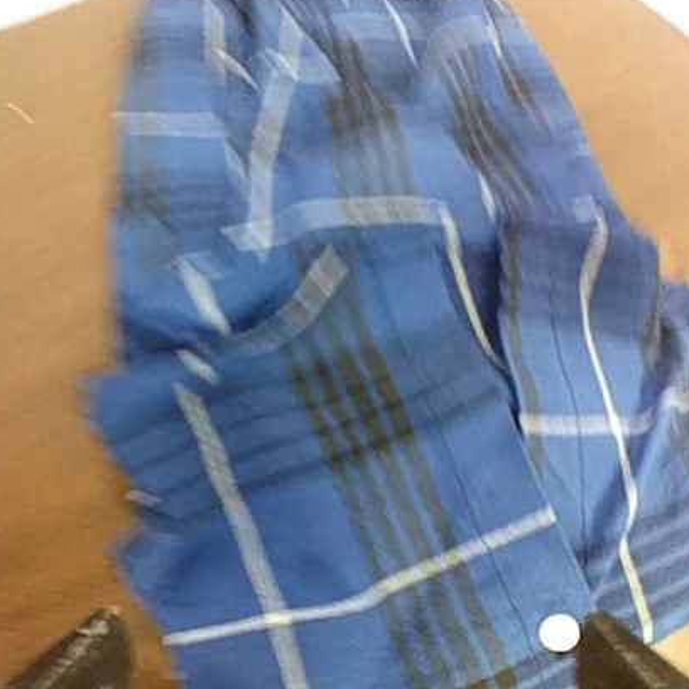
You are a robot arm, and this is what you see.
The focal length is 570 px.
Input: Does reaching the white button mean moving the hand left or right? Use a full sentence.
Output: From the hand's current position, the white button is to the right.
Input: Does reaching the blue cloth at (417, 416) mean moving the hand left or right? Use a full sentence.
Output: From the hand's current position, the blue cloth is to the right.
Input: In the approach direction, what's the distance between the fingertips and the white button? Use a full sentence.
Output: Along where the gripper points, the separation between its tips and the white button is 2 inches.
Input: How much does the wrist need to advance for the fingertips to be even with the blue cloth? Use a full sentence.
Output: The forward distance from the fingertips along the approach axis to the blue cloth is 4 inches.
